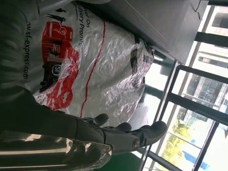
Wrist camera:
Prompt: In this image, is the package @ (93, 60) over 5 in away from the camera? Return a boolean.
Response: true

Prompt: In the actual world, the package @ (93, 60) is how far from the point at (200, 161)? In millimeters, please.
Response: 3175 mm

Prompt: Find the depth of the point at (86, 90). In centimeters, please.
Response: 29.7 cm

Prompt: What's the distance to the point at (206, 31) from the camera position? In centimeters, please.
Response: 259.0 cm

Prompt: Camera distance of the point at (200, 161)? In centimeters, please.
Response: 262.3 cm

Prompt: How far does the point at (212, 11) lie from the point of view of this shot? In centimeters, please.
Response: 253.8 cm

